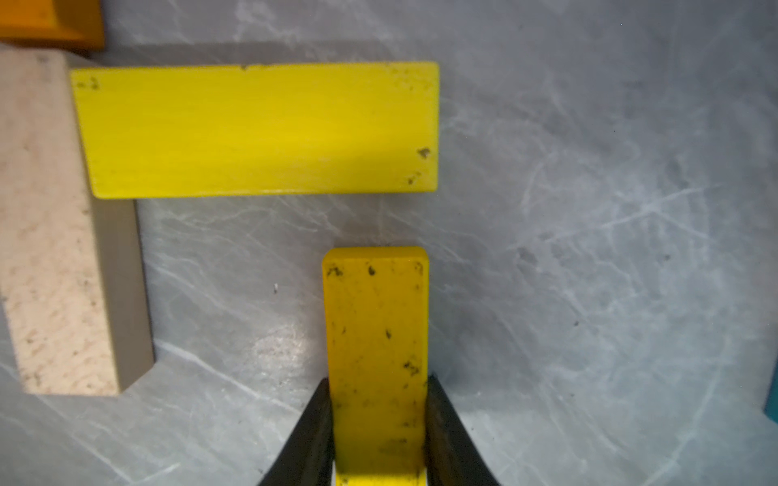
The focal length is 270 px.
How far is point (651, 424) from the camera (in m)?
0.10
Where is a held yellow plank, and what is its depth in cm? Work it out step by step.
Position in the image: (376, 328)
Endpoints: (328, 366), (427, 366)
Size in the image = 427 - 328 = 99 px
Real size: about 2.9 cm
Depth = focal length * real size / size in the image = 270 * 2.9 / 99 = 7.9 cm
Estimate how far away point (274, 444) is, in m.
0.10
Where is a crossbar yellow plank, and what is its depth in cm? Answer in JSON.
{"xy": [256, 130], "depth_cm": 7.1}
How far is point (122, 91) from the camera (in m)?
0.07
